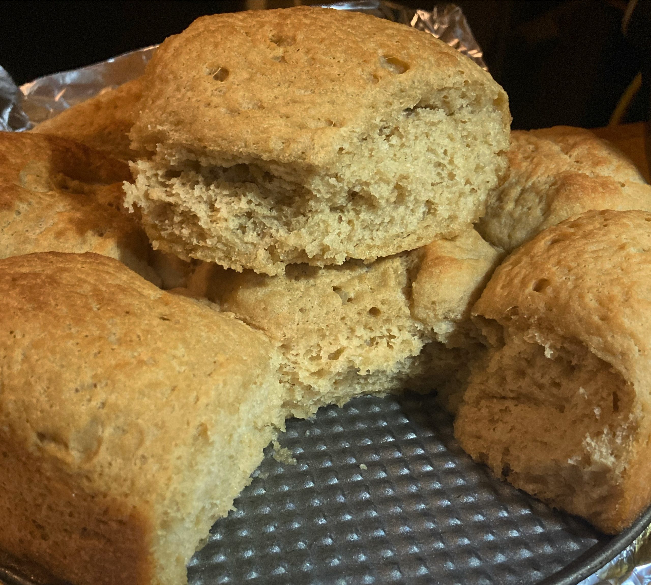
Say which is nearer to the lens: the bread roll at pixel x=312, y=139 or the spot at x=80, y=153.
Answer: bread roll at pixel x=312, y=139
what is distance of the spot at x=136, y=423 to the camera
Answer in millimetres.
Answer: 181
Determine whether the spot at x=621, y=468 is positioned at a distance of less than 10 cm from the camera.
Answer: Nope
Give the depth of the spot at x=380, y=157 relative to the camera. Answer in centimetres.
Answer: 21.4
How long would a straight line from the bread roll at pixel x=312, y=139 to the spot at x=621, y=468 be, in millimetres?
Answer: 99
